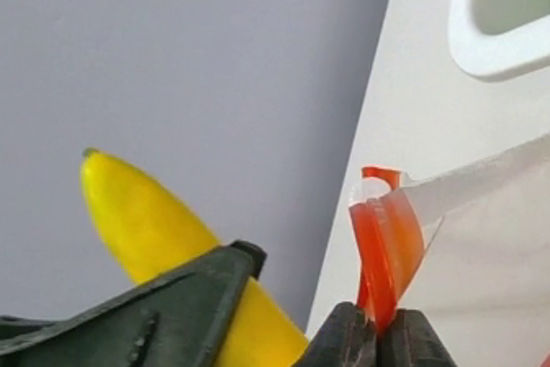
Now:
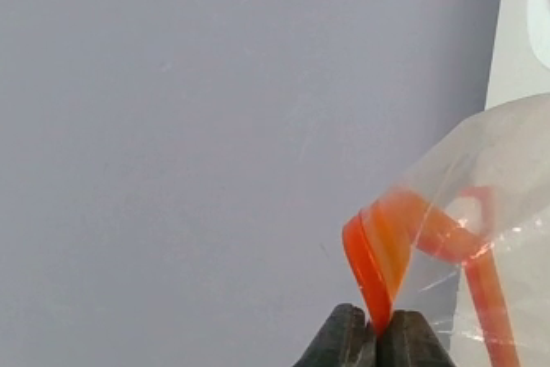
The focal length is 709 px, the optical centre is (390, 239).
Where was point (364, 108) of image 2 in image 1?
[249, 92]
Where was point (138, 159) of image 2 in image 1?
[18, 106]
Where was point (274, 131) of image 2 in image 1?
[160, 100]
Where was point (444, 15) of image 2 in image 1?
[332, 19]
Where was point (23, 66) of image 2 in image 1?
out of view
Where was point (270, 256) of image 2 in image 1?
hidden
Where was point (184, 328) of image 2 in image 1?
[45, 283]
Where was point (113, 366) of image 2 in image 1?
out of view
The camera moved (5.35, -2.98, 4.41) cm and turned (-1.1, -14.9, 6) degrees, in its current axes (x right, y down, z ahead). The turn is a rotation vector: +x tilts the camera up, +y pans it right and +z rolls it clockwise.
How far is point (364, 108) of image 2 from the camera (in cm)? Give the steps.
In image 1: (249, 92)
Lens distortion: small
Without the rotation = (249, 92) rotated by (1.1, 14.9, -6) degrees = (420, 87)
Parallax in x = 420 − 364 = 56 px
Pixels from centre = 420 − 390 = 30 px
Depth = (focal length × move right − pixels from centre × move ahead) / parallax = (709 × 5.35 − 30 × 4.41) / 56 = (3793.15 − 132.3) / 56 = 3660.85 / 56 = 65.4 cm
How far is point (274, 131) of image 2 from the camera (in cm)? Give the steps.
In image 1: (160, 100)
Lens distortion: small
Without the rotation = (160, 100) rotated by (1.1, 14.9, -6) degrees = (338, 107)
Parallax in x = 338 − 274 = 64 px
Pixels from centre = 338 − 390 = -52 px
Depth = (focal length × move right − pixels from centre × move ahead) / parallax = (709 × 5.35 − (-52) × 4.41) / 64 = (3793.15 − (-229.32)) / 64 = 4022.47 / 64 = 62.9 cm
